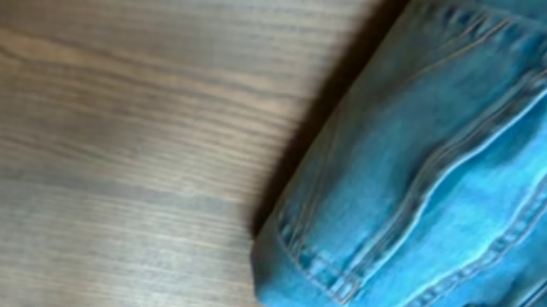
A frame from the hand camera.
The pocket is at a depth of 226 millimetres.
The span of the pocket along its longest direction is 141 millimetres.
